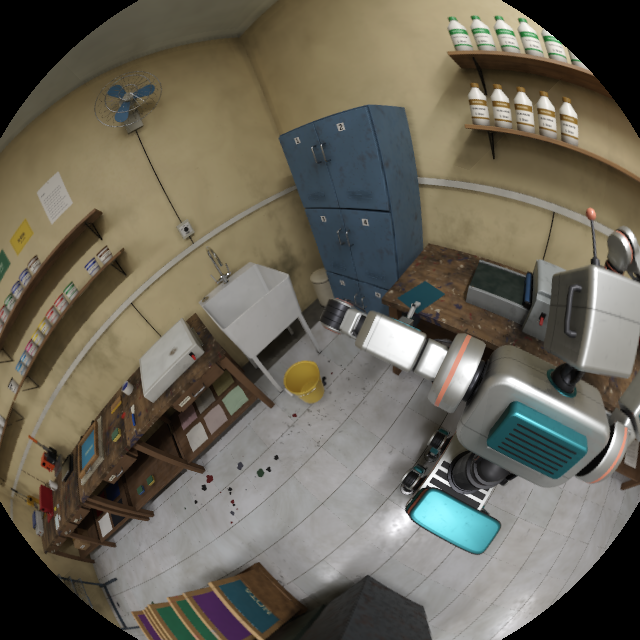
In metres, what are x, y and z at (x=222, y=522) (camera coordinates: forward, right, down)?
(1.070, -0.746, 1.549)

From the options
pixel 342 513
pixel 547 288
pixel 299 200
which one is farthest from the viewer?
pixel 299 200

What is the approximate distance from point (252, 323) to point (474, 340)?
1204 mm

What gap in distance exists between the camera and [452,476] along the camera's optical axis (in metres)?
0.615

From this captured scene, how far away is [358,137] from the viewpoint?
756 mm

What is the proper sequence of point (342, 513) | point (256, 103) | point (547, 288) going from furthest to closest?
point (256, 103), point (342, 513), point (547, 288)

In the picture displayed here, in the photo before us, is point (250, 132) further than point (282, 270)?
No

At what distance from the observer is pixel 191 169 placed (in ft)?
3.770

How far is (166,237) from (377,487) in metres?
2.210

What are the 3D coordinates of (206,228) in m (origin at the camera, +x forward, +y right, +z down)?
(1.434, -0.862, -0.695)

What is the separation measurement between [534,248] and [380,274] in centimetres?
100.1

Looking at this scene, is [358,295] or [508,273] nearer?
[508,273]

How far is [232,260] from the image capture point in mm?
1694

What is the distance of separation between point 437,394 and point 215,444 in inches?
74.71

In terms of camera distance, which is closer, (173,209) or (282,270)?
(173,209)

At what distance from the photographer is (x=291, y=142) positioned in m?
1.003

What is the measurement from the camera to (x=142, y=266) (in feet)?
3.885

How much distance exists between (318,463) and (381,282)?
1.305m

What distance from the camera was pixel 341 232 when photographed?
131.6 centimetres

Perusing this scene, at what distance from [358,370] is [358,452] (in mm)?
672

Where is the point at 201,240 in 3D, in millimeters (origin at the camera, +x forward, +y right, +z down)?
(1426, -889, -596)

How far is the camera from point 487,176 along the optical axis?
0.751 m

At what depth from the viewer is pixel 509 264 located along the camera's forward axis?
3.195 feet
